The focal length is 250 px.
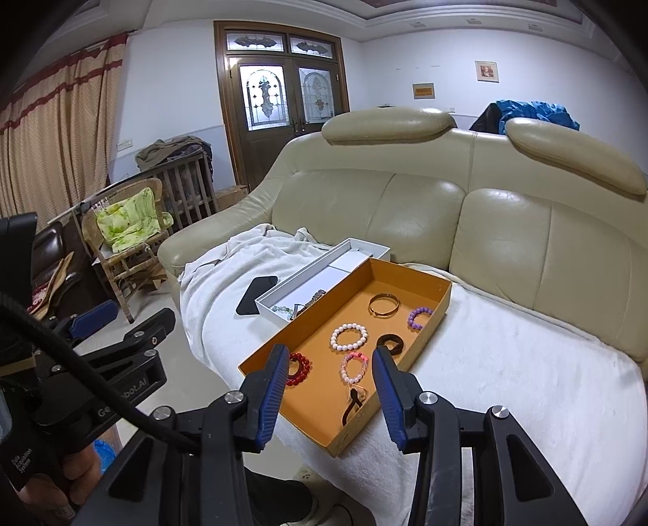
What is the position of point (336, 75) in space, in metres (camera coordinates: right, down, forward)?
(0.134, -3.438, 3.001)

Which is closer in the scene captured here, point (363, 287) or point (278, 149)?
point (363, 287)

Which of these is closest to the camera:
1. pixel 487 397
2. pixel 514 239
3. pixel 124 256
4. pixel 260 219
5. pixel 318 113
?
pixel 487 397

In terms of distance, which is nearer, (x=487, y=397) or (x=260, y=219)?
(x=487, y=397)

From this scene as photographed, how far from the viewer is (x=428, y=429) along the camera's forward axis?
0.232ft

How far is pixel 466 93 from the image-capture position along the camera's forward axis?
2.39 m

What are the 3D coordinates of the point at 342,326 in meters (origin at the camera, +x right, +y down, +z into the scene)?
(0.026, 0.077, 0.463)

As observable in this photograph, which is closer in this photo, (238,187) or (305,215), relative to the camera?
(305,215)

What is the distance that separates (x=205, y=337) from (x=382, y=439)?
1.545 ft

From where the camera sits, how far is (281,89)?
8.419 feet

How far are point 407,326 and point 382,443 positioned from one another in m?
0.22

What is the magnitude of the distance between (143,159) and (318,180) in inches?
71.64

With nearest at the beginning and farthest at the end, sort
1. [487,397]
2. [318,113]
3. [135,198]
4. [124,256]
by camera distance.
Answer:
1. [487,397]
2. [124,256]
3. [135,198]
4. [318,113]

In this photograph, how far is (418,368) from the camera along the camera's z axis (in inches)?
14.51

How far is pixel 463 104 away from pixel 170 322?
4.16m

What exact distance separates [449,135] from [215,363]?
0.93m

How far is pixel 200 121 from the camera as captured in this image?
2.03 metres

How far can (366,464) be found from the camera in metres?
0.27

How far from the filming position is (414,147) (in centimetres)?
69.7

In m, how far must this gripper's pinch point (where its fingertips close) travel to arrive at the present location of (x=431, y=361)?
0.31

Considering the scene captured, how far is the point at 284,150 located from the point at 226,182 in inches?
70.59

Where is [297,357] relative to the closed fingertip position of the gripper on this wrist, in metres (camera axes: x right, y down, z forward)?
(-0.056, 0.091, 0.294)

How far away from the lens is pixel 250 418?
7.6 cm

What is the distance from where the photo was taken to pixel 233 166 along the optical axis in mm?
2568

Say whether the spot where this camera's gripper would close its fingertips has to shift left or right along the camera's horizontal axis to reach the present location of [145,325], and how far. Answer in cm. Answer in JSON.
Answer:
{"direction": "left", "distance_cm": 11.9}

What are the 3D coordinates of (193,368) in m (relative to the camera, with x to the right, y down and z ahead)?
(-0.591, 0.367, 0.941)

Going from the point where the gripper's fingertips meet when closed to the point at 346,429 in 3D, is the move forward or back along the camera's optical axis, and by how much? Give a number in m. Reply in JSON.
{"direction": "forward", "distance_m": 0.139}
